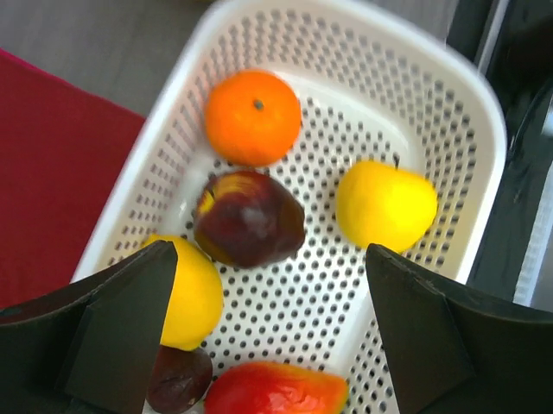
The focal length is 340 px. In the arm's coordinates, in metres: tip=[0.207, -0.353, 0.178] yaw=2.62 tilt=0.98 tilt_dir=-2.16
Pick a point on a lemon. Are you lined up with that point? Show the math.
Lemon: pixel (194, 310)
Where the gripper would land, going straight down: (258, 247)
Offset right in the image ≈ -0.043 m
Offset up in the image ≈ -0.044 m
Image right, in the arm's axes = (cos(yaw), sin(yaw)) = (cos(2.62), sin(2.62)) = (-0.867, 0.498)
Image up, in the arm's axes = (-sin(yaw), cos(yaw)) = (-0.498, -0.867)
Move = offset right * image right + offset up * image up = -0.043 * (-0.867, 0.498) + (-0.044) * (-0.498, -0.867) = (0.059, 0.017) m
Goal = tip + move = (0.207, -0.353) + (0.059, 0.017) = (0.266, -0.336) m
Distance to move = sqrt(0.059^2 + 0.017^2) = 0.061 m
Lined up (within 0.02 m)? 0.061 >= 0.02, so no
